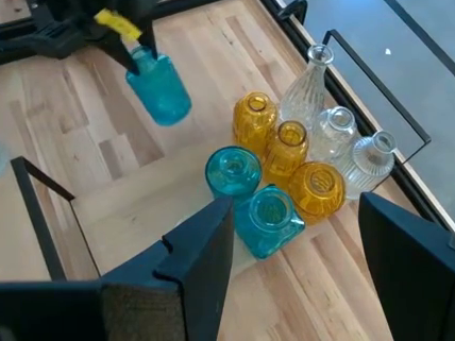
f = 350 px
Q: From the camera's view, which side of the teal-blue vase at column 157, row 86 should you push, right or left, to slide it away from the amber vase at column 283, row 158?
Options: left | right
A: right
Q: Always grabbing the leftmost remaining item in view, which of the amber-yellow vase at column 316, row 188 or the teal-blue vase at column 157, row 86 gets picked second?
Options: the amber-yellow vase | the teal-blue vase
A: the amber-yellow vase
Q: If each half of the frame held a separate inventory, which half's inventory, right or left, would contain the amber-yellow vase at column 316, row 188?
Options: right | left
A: right
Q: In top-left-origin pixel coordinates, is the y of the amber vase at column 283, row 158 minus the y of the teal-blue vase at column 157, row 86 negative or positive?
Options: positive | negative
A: positive
